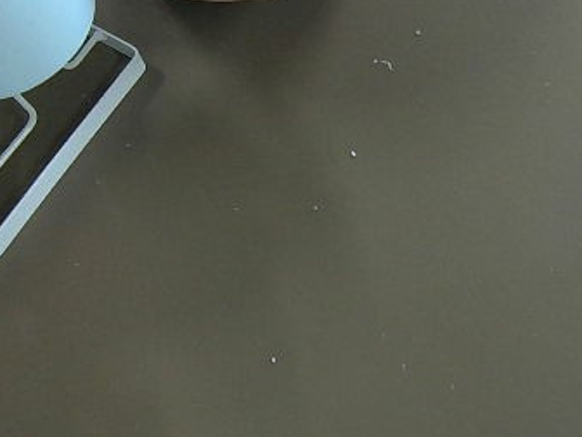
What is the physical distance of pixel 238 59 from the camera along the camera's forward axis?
1.428 ft

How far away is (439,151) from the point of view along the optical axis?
1.326ft

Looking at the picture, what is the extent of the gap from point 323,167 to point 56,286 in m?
0.140

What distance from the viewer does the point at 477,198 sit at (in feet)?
1.289

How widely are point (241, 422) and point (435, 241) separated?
0.123m

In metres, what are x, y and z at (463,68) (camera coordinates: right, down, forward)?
(0.091, -0.080, 0.420)

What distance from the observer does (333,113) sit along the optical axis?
1.372 feet

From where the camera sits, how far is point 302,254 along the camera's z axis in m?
0.392

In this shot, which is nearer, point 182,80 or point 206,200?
point 206,200

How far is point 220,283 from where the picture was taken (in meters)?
0.391

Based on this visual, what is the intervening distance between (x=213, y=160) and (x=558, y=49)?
0.191m

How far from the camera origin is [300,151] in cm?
41.2

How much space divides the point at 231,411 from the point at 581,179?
203 mm

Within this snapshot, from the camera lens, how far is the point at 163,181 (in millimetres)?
414

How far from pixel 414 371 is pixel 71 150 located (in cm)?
20.2

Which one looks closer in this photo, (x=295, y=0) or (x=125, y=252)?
(x=125, y=252)

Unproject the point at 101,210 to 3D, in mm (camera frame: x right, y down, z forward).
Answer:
(-93, -4, 411)

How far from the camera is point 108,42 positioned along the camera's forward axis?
439mm

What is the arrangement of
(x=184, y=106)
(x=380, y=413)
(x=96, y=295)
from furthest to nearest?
(x=184, y=106)
(x=96, y=295)
(x=380, y=413)

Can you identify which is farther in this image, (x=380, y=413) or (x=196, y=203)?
(x=196, y=203)

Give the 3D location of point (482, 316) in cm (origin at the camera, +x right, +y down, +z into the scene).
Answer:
(9.0, 4.6, 37.1)

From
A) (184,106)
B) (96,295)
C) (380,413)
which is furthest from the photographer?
(184,106)

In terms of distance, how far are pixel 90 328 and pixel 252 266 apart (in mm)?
79
